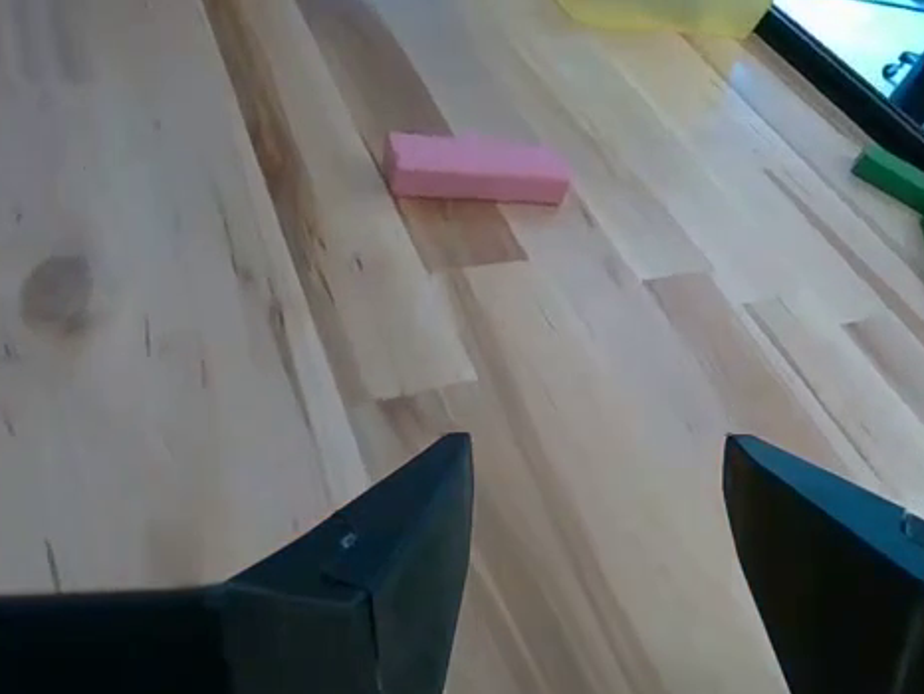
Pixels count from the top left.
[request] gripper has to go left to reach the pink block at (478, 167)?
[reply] yep
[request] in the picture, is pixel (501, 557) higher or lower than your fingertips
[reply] lower
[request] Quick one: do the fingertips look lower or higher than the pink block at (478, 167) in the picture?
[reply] lower
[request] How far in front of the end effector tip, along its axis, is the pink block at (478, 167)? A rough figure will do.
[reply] 17 cm
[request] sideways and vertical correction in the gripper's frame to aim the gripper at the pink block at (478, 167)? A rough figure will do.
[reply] left by 4 cm, then up by 3 cm
